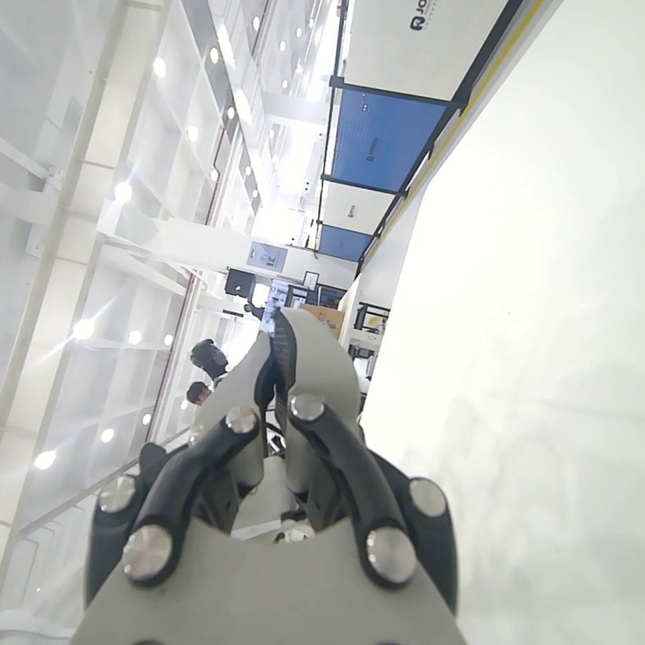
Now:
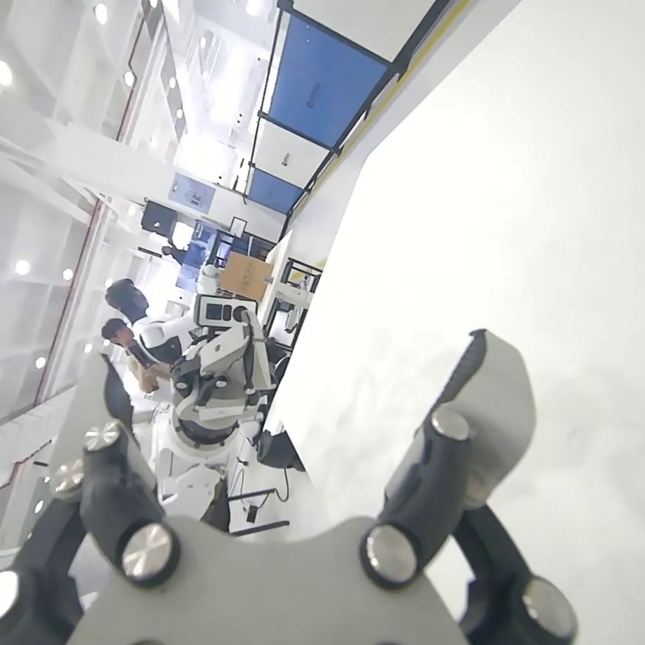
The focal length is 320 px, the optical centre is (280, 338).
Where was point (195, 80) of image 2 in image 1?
[266, 165]
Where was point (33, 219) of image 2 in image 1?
[143, 298]
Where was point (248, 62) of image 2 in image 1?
[311, 139]
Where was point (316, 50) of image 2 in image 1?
[372, 111]
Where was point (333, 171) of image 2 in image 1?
[401, 213]
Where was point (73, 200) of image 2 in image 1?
[173, 278]
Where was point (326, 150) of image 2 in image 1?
[392, 195]
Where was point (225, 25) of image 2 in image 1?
[289, 116]
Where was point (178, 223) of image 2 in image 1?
[257, 284]
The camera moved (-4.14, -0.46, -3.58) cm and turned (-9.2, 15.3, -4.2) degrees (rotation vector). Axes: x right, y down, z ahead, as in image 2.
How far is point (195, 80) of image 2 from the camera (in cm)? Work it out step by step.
Match in image 1: (266, 165)
Lens distortion: small
Corrected for the turn = (266, 165) rotated by (9.2, -15.3, 4.2) degrees = (188, 77)
Shift in x = 188 − 195 = -7 px, too small to triangulate
Depth by eye ≈ 462.2 cm
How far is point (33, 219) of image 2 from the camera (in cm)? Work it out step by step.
Match in image 1: (143, 298)
Lens distortion: too large to triangulate
Depth by eye ≈ 381.0 cm
